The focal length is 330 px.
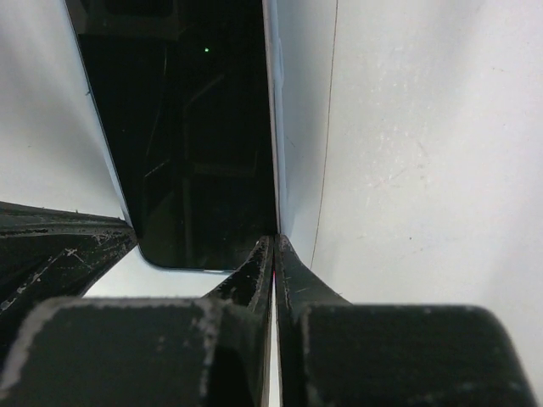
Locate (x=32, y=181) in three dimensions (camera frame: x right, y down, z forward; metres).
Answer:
(-0.121, -0.010, 0.167)

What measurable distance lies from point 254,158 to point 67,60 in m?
0.089

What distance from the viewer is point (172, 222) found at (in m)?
0.158

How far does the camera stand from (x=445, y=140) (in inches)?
5.33

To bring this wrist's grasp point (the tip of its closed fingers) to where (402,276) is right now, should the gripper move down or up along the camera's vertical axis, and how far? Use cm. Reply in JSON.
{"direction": "down", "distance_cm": 2.1}

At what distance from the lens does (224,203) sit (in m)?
0.151

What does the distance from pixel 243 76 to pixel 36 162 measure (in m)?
0.115

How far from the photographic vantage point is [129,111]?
5.39 inches

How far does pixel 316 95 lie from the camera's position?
0.134m

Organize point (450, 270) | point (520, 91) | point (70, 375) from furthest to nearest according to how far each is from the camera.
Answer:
point (450, 270), point (520, 91), point (70, 375)

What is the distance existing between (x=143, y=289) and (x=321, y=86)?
0.479 ft

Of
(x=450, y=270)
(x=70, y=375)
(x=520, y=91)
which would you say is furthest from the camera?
(x=450, y=270)

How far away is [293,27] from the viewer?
12.5 centimetres

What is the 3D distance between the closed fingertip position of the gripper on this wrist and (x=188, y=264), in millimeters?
48

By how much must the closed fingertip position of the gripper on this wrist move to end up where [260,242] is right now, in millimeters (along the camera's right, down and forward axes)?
(-4, -1, -17)

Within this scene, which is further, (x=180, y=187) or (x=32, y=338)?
(x=180, y=187)

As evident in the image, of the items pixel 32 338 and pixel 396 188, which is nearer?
pixel 32 338

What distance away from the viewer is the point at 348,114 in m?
0.136

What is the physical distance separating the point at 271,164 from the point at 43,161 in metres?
0.113

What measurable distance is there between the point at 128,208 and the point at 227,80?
7.7cm

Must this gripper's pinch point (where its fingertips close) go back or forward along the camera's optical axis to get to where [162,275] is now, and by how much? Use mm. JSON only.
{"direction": "forward", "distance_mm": 33}

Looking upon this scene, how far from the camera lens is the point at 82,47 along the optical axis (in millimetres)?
129

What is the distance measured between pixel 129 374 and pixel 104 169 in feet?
0.490

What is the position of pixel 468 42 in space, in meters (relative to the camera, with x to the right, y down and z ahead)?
(0.071, -0.058, 0.120)

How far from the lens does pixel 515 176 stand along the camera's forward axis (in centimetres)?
13.8

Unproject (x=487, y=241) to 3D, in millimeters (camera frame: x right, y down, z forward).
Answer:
(100, 19, 153)

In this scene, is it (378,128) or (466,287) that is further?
(466,287)
